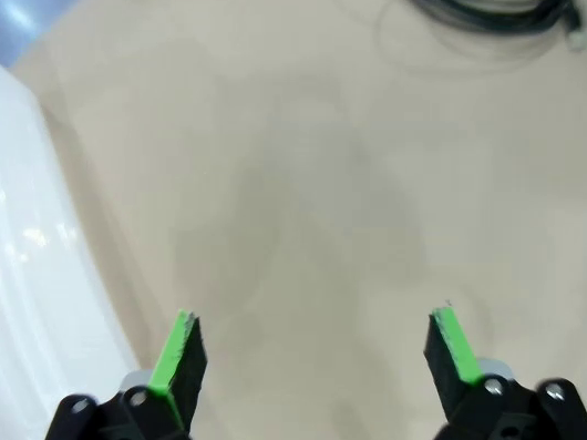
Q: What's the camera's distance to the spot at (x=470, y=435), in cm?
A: Around 7.5 cm
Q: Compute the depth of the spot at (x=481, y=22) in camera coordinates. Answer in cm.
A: Around 24.3 cm
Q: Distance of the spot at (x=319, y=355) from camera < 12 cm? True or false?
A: False
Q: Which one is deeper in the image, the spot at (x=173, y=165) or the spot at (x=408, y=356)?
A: The spot at (x=173, y=165)
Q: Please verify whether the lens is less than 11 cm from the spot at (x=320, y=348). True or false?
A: False
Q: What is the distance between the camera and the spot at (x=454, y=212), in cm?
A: Around 24.1 cm
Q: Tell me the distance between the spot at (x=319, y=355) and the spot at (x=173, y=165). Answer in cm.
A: Around 16.2 cm
